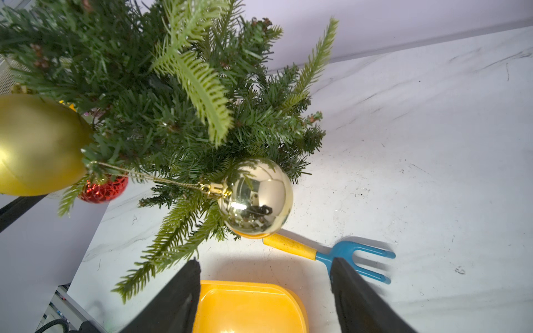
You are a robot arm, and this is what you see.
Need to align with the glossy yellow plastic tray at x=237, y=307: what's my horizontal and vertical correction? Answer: 5.0 cm left, 29.6 cm down
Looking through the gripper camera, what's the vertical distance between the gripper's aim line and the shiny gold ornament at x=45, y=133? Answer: 5.4 cm up
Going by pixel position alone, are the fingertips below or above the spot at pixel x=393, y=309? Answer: above
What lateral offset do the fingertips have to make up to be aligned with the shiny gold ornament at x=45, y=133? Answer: 12.5 cm left
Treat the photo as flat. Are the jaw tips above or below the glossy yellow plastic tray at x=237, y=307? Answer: above
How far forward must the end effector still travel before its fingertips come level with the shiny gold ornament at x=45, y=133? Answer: 3.8 cm
